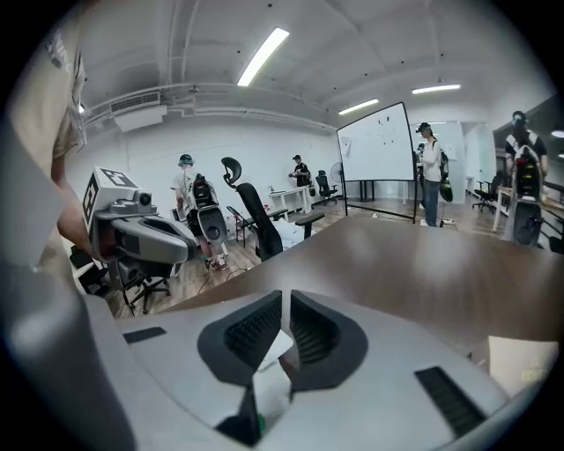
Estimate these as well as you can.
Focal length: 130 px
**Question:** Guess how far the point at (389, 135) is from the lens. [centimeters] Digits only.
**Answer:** 114.7

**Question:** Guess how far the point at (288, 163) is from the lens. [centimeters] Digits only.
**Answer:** 367.8

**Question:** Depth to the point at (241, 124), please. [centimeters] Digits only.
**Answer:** 273.3

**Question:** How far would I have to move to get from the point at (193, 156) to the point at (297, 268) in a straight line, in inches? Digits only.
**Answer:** 125.6

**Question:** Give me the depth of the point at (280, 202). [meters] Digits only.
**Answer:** 3.689

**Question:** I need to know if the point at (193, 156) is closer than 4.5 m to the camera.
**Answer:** Yep.

